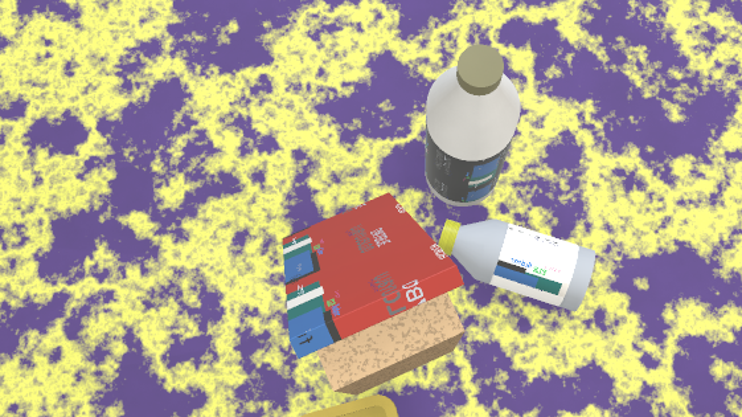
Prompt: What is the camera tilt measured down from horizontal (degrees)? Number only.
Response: 75

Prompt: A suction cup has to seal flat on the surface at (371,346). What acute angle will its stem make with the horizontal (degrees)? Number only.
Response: 90

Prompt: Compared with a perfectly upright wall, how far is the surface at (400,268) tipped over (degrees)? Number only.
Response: 28

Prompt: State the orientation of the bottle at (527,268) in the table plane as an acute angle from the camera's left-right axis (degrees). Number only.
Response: 19

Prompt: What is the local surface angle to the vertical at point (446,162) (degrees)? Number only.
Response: 0

